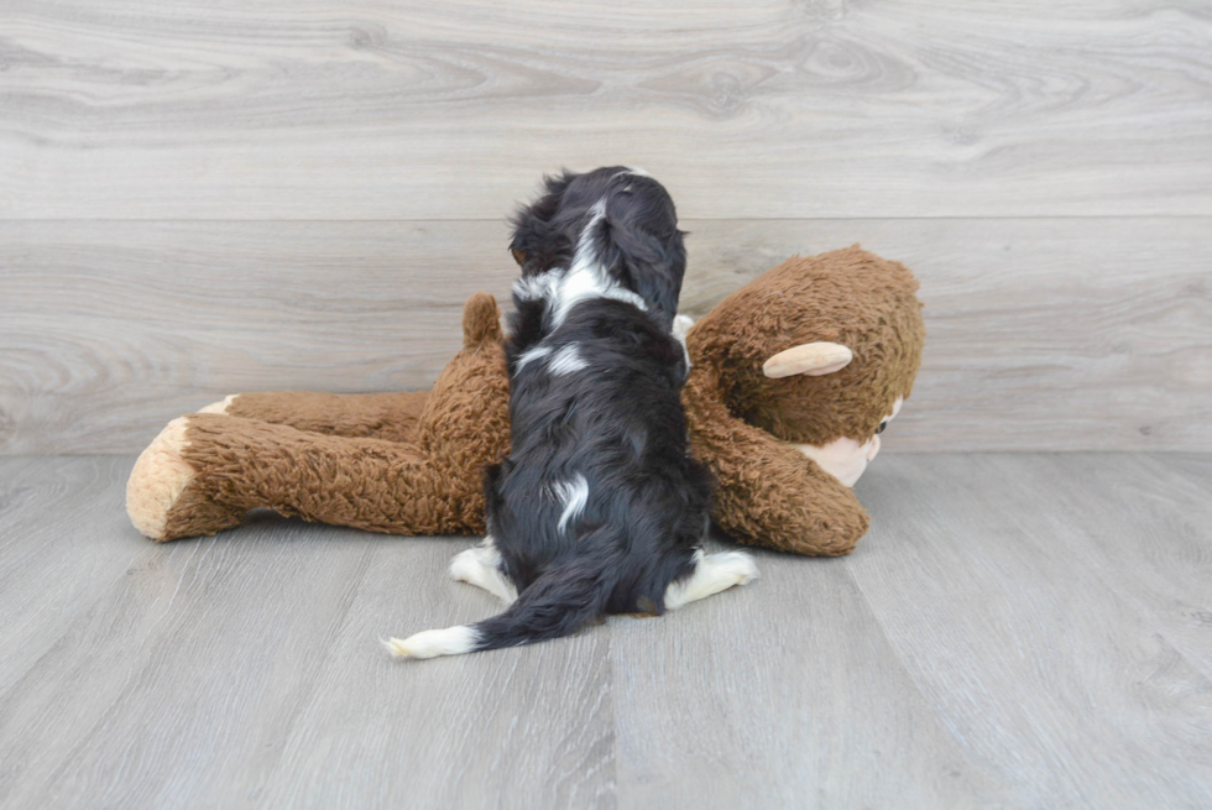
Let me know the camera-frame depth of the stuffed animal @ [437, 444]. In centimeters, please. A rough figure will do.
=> 84 centimeters
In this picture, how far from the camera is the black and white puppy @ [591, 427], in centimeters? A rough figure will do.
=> 75 centimeters
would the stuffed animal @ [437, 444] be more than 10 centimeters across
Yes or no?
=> Yes
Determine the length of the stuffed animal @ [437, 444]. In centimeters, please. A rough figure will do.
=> 51 centimeters
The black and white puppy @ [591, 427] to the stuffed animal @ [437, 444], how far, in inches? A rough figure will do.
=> 5 inches
